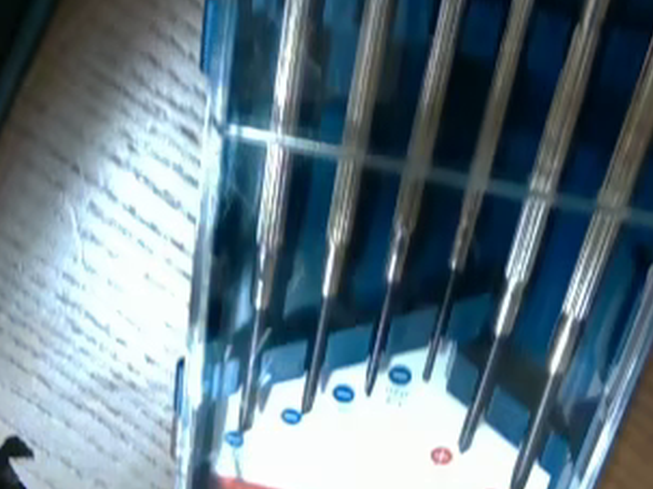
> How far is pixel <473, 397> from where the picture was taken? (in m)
0.121 metres
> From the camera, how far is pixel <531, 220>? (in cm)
10.8 centimetres
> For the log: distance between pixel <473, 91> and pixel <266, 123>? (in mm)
32 millimetres
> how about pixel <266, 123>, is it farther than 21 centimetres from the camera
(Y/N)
N
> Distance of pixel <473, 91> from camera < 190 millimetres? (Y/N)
Y
